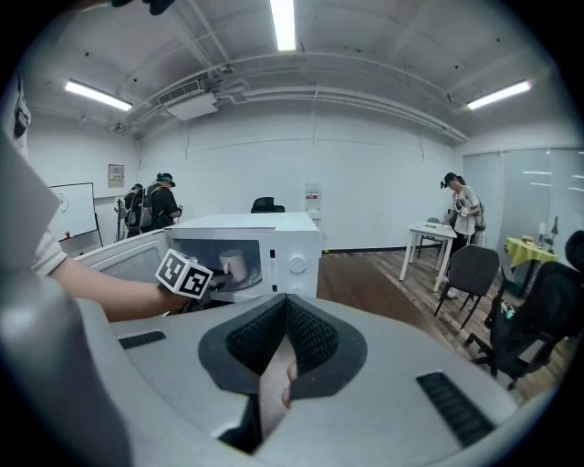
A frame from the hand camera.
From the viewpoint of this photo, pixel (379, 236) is two hundred fifty-three centimetres away.
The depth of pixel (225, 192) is two hundred forty-five centimetres.
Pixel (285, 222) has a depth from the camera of thirty-eight centimetres.
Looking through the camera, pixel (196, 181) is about two hundred forty-two centimetres away.
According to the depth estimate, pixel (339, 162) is two hundred twenty-six centimetres from the camera.
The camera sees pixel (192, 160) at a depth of two hundred thirty-four centimetres.
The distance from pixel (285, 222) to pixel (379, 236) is two hundred eighty-two centimetres.
